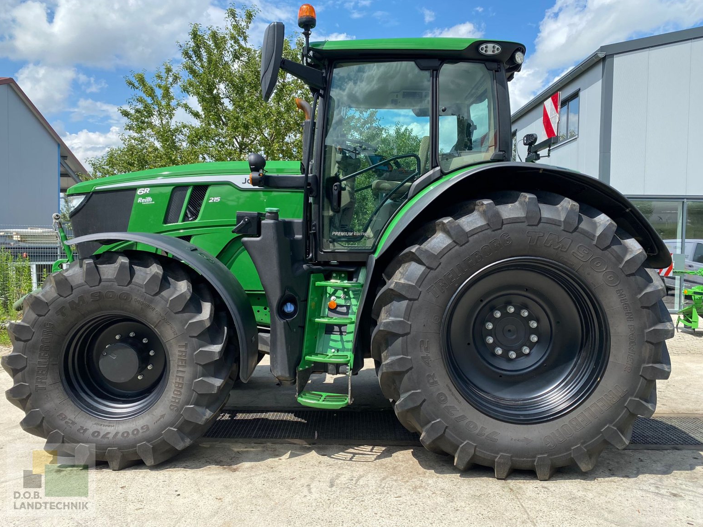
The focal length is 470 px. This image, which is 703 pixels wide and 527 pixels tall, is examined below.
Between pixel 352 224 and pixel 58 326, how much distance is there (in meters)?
1.90

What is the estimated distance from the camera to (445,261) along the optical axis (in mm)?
2596

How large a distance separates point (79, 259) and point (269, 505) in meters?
1.88

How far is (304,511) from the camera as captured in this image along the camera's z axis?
2278 mm

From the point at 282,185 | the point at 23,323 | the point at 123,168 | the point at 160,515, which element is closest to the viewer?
the point at 160,515

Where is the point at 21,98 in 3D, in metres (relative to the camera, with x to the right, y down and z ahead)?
(-12.96, -6.48, 18.38)

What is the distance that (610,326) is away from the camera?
2641 mm

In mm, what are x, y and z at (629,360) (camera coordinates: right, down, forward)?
(1539, 539, 2604)

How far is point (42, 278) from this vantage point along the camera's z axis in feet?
25.9

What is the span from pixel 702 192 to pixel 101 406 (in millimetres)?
11798

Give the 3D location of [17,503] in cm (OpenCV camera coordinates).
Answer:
(-169, 122, 237)

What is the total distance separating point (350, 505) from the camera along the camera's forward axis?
2.33 metres

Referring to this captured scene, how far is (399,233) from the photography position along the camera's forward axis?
2687mm

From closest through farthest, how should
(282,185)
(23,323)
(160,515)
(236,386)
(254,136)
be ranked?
(160,515)
(23,323)
(282,185)
(236,386)
(254,136)

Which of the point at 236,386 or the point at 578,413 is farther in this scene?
the point at 236,386

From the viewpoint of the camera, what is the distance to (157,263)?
2831mm

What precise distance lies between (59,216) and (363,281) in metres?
2.99

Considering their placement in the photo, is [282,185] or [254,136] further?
[254,136]

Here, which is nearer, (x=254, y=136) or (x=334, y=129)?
(x=334, y=129)

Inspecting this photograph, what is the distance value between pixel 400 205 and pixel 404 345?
1008 mm

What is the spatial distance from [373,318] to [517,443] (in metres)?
1.04

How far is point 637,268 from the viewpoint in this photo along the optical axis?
8.55 feet

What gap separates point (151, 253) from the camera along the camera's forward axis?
2.93 meters
